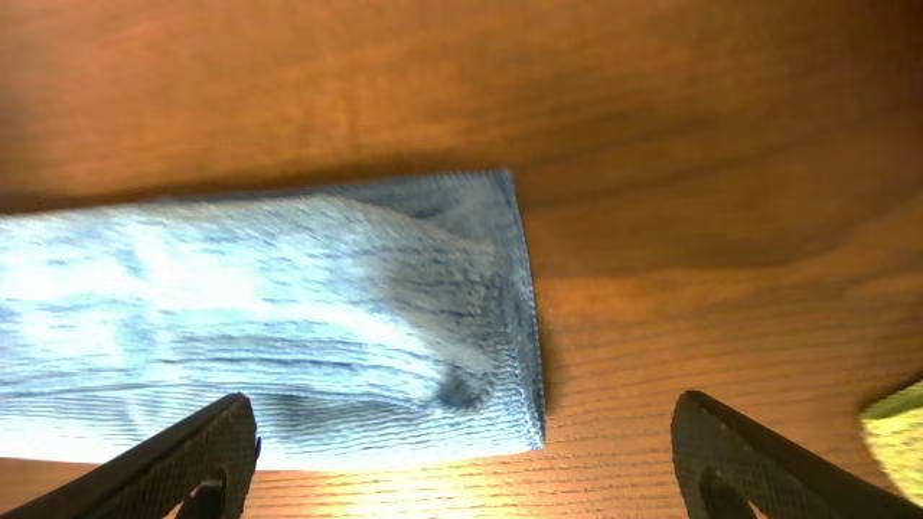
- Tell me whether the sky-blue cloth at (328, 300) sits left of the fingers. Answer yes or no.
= Yes.
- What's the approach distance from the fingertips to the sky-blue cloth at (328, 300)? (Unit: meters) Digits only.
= 0.079
